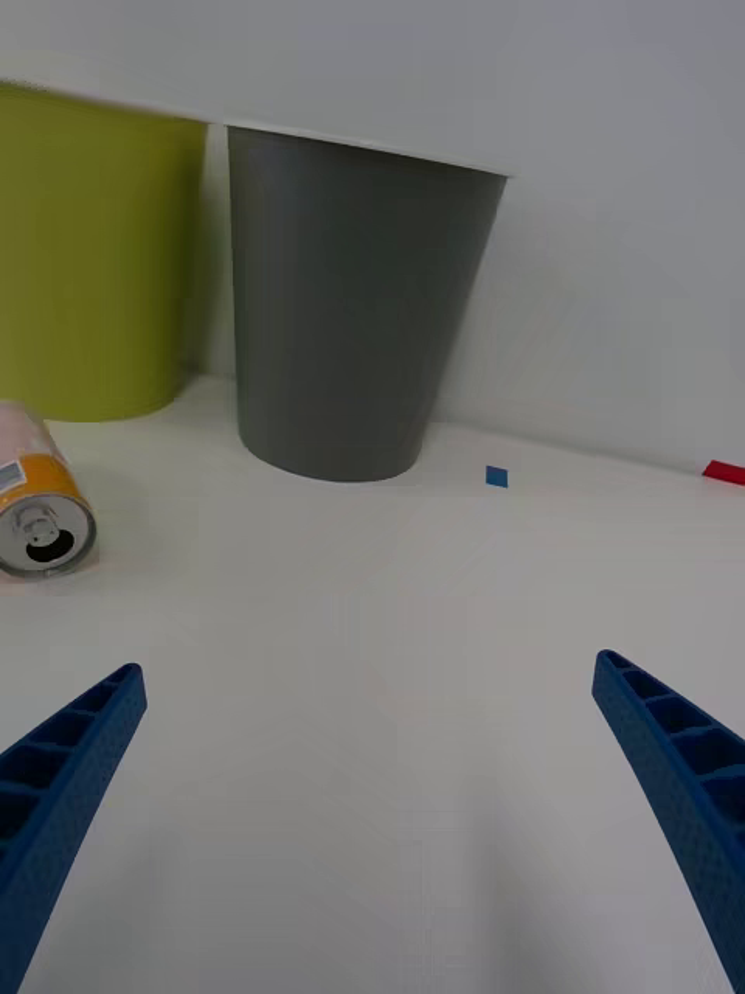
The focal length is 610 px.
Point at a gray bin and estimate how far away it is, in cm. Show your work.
Pixel: (349, 302)
Edges: (308, 476), (368, 149)
Size in pixels = √((368 − 308)² + (476 − 149)²) = 332 px
Actual size ≈ 22.5 cm
Depth = focal length × actual size / size in pixels = 610 × 22.5 / 332 = 41.3 cm
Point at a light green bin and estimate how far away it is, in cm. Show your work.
Pixel: (97, 233)
Edges: (71, 420), (103, 106)
Size in pixels = √((103 − 71)² + (420 − 106)²) = 316 px
Actual size ≈ 22.4 cm
Depth = focal length × actual size / size in pixels = 610 × 22.4 / 316 = 43.2 cm
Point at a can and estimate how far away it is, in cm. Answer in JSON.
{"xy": [42, 519], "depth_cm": 30.7}
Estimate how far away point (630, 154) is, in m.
0.496
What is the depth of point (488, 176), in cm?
37.6
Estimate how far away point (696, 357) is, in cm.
56.6
